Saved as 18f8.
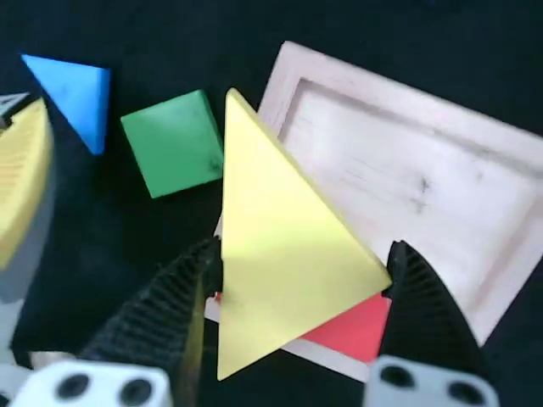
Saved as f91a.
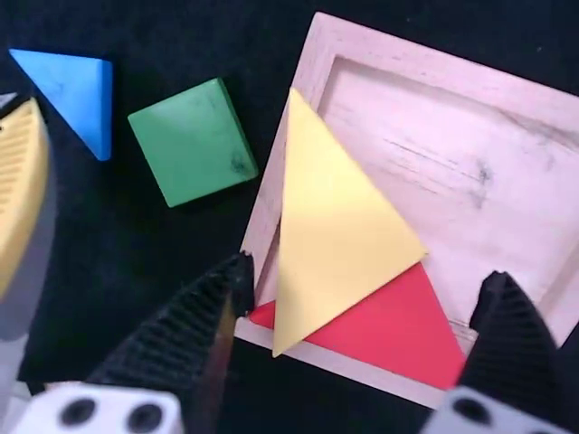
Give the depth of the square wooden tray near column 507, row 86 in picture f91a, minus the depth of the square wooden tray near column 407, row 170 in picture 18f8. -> -2.3cm
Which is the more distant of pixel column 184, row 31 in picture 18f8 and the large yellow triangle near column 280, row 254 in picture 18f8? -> pixel column 184, row 31 in picture 18f8
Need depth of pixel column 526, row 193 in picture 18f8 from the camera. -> 14.6cm
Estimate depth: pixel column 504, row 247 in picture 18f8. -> 15.2cm
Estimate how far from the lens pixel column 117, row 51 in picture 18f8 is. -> 15.4cm
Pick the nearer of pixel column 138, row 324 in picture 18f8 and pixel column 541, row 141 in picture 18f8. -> pixel column 138, row 324 in picture 18f8
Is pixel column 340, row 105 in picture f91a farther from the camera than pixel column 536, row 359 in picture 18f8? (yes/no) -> no
